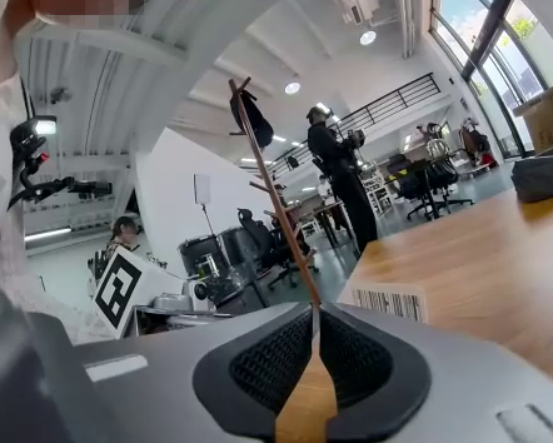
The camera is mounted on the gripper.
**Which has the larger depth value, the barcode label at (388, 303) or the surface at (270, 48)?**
The surface at (270, 48).

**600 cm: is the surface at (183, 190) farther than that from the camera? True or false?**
False.

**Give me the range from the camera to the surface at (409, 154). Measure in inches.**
185.7 in.

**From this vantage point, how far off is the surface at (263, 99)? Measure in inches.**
214.3 in.

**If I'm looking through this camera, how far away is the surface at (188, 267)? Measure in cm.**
254.2 cm.

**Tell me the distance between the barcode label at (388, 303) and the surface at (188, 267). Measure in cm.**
278.2 cm.

